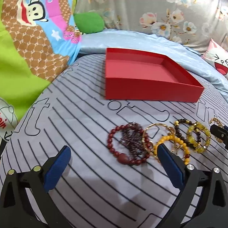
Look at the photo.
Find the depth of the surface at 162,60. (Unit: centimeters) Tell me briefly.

Looks like 36.0 cm.

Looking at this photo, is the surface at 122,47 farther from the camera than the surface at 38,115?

Yes.

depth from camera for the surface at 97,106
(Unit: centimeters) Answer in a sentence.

The depth is 19.6 cm.

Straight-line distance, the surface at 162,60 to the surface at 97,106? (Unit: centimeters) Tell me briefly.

Somewhere around 33.9 cm.

